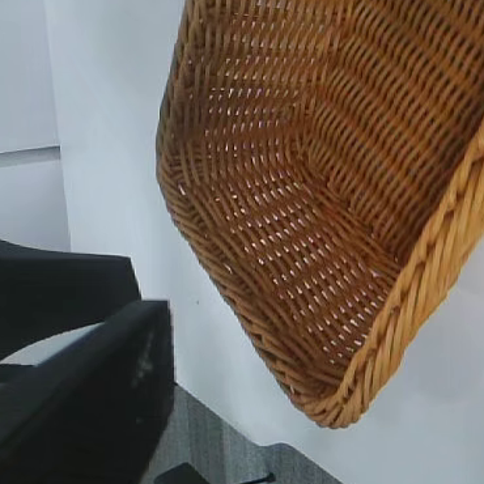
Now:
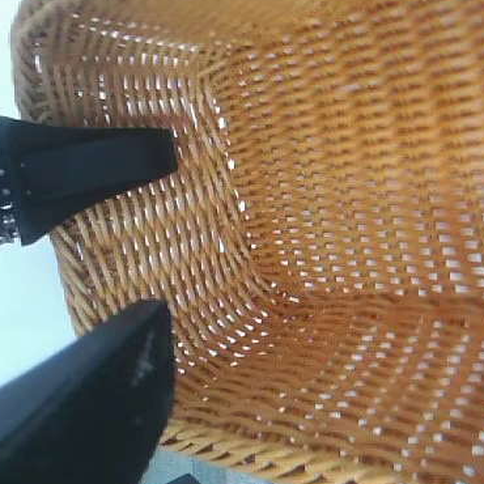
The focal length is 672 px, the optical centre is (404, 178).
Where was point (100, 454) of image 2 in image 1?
on the gripper
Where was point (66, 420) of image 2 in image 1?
on the gripper
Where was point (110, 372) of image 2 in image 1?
on the gripper
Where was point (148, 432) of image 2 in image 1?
on the gripper
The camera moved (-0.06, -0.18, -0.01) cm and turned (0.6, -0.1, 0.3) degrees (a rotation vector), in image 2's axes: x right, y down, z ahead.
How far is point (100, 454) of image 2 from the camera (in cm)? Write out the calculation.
In image 1: it moves with the camera, so can't triangulate
Estimated depth ≈ 9.6 cm
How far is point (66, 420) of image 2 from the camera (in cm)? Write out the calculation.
In image 1: it moves with the camera, so can't triangulate
Estimated depth ≈ 8.6 cm
